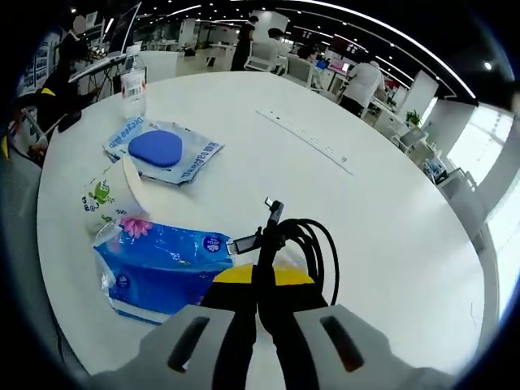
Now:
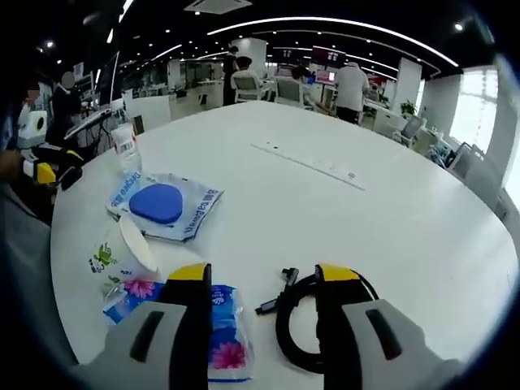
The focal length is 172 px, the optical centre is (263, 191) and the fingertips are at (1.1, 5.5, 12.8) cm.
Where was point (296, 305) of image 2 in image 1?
[282, 245]
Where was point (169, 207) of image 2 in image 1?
[168, 153]
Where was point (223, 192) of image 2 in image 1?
[223, 146]
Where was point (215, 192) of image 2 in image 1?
[216, 145]
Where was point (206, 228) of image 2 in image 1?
[203, 176]
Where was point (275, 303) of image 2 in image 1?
[254, 242]
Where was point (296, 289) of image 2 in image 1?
[281, 229]
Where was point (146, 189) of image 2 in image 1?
[148, 134]
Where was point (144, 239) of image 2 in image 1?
[140, 179]
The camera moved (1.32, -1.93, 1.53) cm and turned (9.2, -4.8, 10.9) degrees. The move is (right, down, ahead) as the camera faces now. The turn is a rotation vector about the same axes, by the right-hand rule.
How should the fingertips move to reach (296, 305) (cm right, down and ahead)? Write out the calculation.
Match in image 1: (282, 245)
Lens distortion: too large to triangulate
Estimated depth: about 13.8 cm
Right of the camera: about 3.2 cm
Down from the camera: about 11.0 cm
From the fingertips = (right, down, depth) - fingertips = (3.2, 11.0, 13.8) - (1.1, 5.5, 12.8) = (2.1, 5.5, 1.0) cm
Would the fingertips close on that exact spot? no
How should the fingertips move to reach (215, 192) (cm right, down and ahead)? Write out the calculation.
Match in image 1: (216, 145)
Lens distortion: too large to triangulate
Estimated depth: about 25.7 cm
Right of the camera = (x - centre x) * depth / focal length = (215 - 263) * 25.7 / 172 = -7.2 cm
Down from the camera = (y - centre y) * depth / focal length = (192 - 191) * 25.7 / 172 = 0.1 cm
From the fingertips = (right, down, depth) - fingertips = (-7.2, 0.1, 25.7) - (1.1, 5.5, 12.8) = (-8.3, -5.4, 12.9) cm
Would the fingertips close on that exact spot? no
